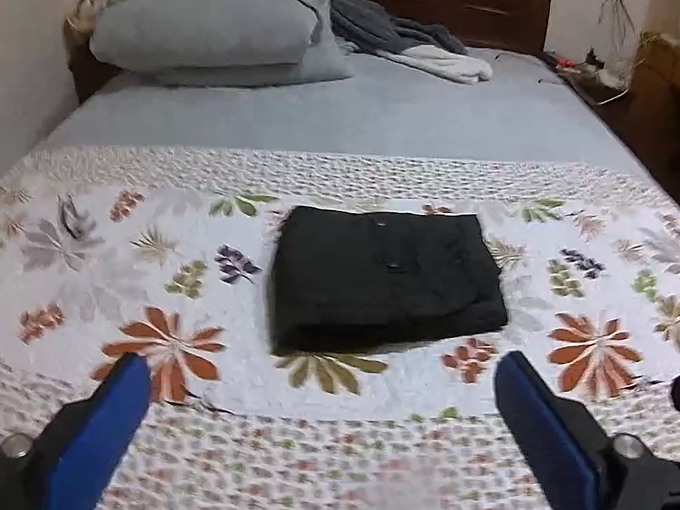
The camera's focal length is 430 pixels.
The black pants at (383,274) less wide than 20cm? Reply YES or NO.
NO
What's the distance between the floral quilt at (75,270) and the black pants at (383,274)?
approximately 508mm
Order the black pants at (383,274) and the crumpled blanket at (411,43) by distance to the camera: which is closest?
the black pants
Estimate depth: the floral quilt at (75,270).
approximately 644mm
